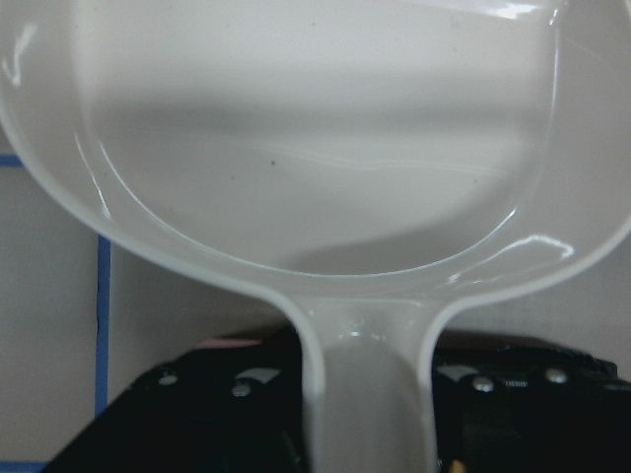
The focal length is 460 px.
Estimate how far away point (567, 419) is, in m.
0.09
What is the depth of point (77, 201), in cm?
12.8
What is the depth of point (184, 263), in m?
0.13
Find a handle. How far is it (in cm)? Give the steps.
Position in the image: (367, 349)
Endpoints: (304, 385), (430, 385)
Span in the image = 430 - 304 = 126 px
Actual span ≈ 2.9 cm
Depth = focal length · actual span / span in the image = 460 · 2.9 / 126 = 10.6 cm
